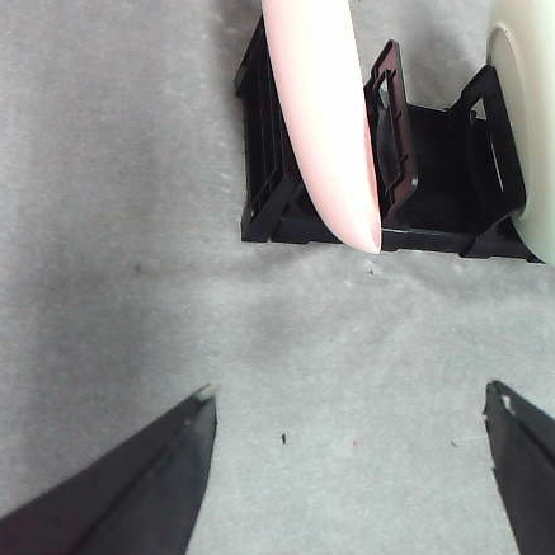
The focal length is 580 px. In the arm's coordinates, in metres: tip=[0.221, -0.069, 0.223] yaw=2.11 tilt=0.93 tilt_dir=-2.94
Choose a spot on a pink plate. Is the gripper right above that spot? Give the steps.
Pink plate: pixel (316, 85)
Spot straight below the gripper: (190, 506)
Error right in the image ≈ 0.008 m
Error up in the image ≈ 0.150 m
Image right, in the arm's axes = (cos(yaw), sin(yaw)) = (cos(2.11), sin(2.11)) = (-0.513, 0.858)
Image up, in the arm's axes = (-sin(yaw), cos(yaw)) = (-0.858, -0.513)
Move = error right × image right + error up × image up = 0.008 × (-0.513, 0.858) + 0.150 × (-0.858, -0.513) = (-0.133, -0.070) m
Target = tip + move = (0.221, -0.069) + (-0.133, -0.070) = (0.088, -0.139) m
Distance to move = √((-0.133)² + (-0.070)²) = 0.150 m
Lined up (within 0.02 m)? 0.150 ≥ 0.02, so no
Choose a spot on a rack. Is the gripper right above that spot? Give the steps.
Rack: pixel (446, 174)
Spot straight below the gripper: (190, 506)
Error right in the image ≈ 0.151 m
Error up in the image ≈ 0.229 m
Image right, in the arm's axes = (cos(yaw), sin(yaw)) = (cos(2.11), sin(2.11)) = (-0.513, 0.858)
Image up, in the arm's axes = (-sin(yaw), cos(yaw)) = (-0.858, -0.513)
Move = error right × image right + error up × image up = 0.151 × (-0.513, 0.858) + 0.229 × (-0.858, -0.513) = (-0.274, 0.012) m
Target = tip + move = (0.221, -0.069) + (-0.274, 0.012) = (-0.053, -0.057) m
Distance to move = √((-0.274)² + 0.012²) = 0.274 m
Lined up (within 0.02 m)? 0.274 ≥ 0.02, so no
